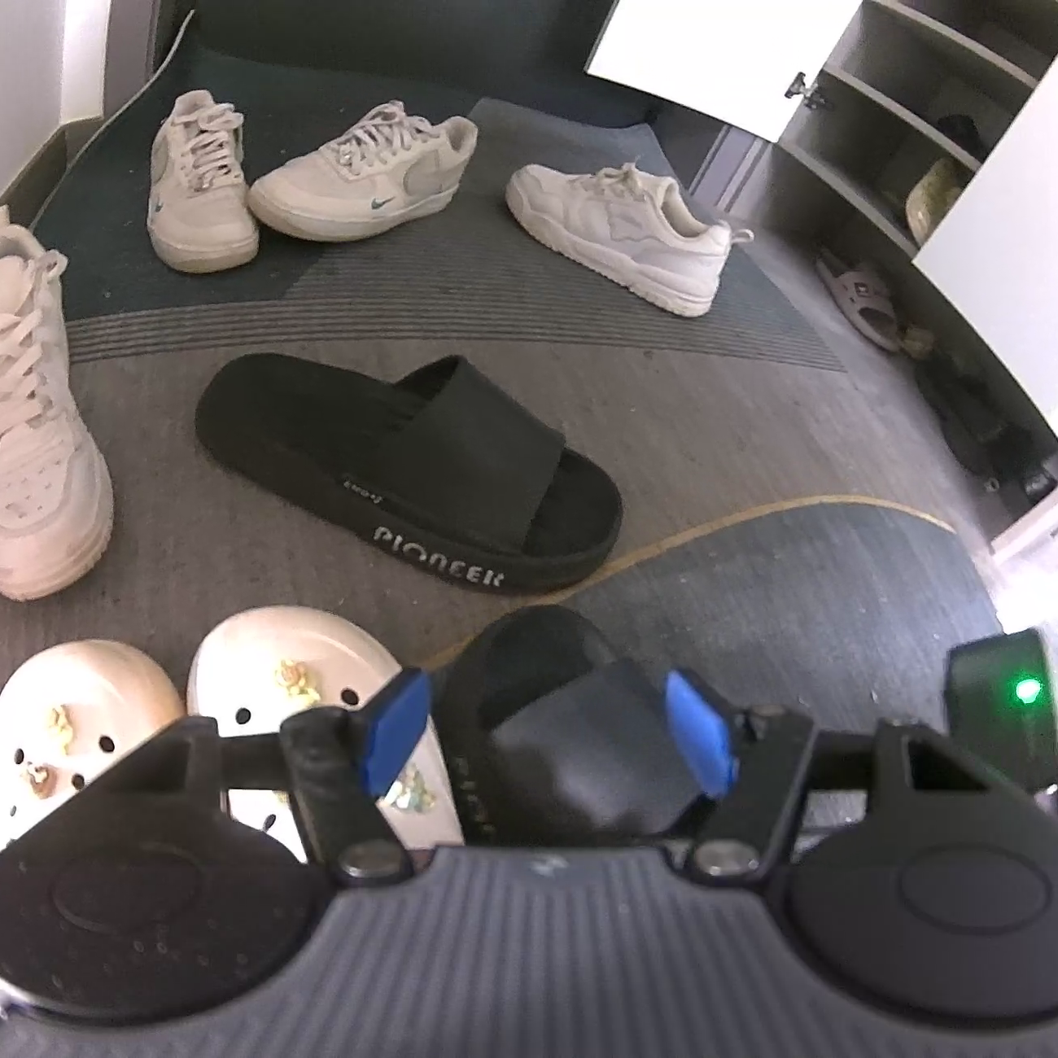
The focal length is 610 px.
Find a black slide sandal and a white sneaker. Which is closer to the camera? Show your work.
Black slide sandal: pixel (429, 465), depth ≈ 32.6 cm
White sneaker: pixel (393, 170), depth ≈ 48.5 cm
Compare the depths: 32.6 < 48.5
Closer to the camera: black slide sandal
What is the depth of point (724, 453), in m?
0.531
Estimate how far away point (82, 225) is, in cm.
40.6
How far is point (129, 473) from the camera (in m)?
0.314
